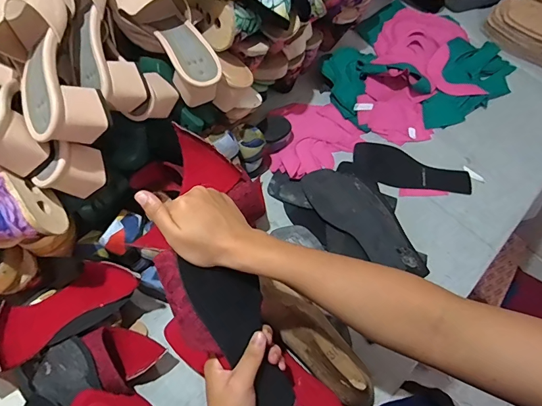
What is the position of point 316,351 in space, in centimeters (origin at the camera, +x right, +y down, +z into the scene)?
(5.6, 18.0, 47.3)

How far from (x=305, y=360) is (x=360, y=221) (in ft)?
0.749

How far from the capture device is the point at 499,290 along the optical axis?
1140 mm

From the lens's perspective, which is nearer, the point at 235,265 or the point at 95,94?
the point at 235,265

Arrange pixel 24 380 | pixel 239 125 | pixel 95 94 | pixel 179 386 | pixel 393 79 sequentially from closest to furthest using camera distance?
pixel 95 94 → pixel 24 380 → pixel 179 386 → pixel 239 125 → pixel 393 79

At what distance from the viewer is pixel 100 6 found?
45.0 cm

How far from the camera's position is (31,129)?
40.1 centimetres

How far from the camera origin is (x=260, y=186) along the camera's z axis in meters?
0.664

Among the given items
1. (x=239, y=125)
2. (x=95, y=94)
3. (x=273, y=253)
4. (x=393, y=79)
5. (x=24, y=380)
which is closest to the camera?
(x=273, y=253)

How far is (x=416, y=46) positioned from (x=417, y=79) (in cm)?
10.5

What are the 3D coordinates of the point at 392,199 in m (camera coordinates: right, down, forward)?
(0.203, -0.006, 0.650)

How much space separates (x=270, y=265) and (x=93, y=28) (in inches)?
12.95

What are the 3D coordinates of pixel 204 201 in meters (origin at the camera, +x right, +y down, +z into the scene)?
(-0.064, -0.002, 0.381)

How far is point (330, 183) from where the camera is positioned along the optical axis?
642mm

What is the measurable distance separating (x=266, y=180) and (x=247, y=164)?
0.044 meters

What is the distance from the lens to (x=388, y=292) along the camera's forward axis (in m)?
0.349

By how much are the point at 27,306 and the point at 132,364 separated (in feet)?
0.502

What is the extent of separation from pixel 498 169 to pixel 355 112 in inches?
10.69

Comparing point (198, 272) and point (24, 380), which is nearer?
point (198, 272)

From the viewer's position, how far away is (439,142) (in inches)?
27.84

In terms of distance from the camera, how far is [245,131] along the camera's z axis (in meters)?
0.631

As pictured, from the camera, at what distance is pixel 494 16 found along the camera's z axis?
80.5cm
